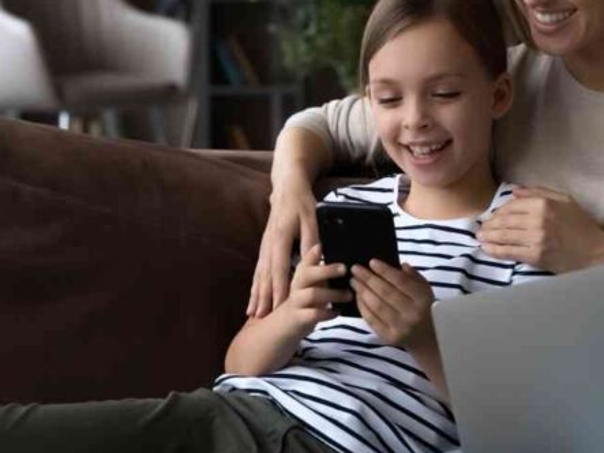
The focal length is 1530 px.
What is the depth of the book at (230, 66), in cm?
641.4
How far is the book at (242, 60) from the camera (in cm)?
644.1
